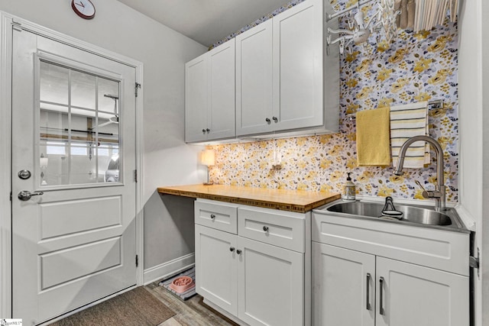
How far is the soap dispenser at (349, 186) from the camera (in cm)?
175.4
